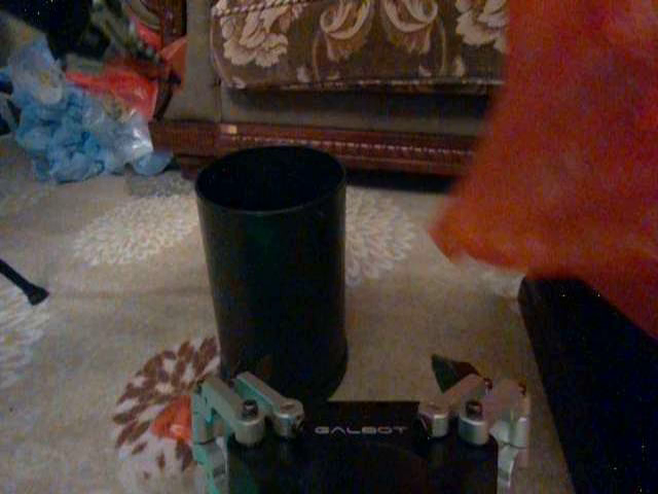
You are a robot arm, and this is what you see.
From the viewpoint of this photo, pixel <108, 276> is 77.7cm away.
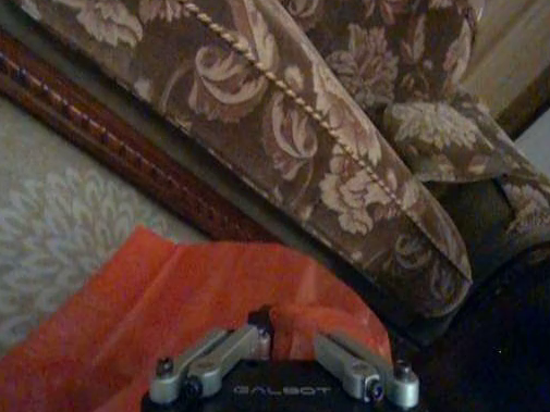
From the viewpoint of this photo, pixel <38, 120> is 77.5cm away.
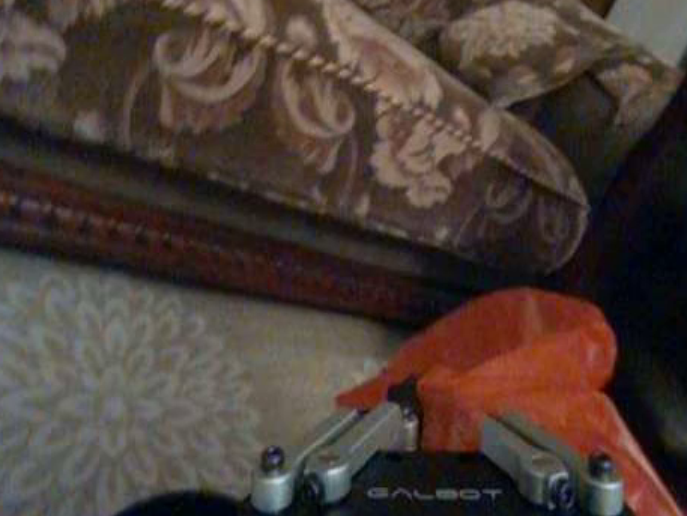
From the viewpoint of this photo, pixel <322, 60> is 71.1cm away.
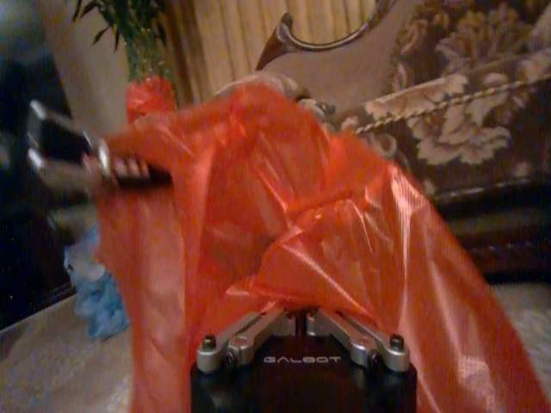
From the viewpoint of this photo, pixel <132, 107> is 146.0cm away.
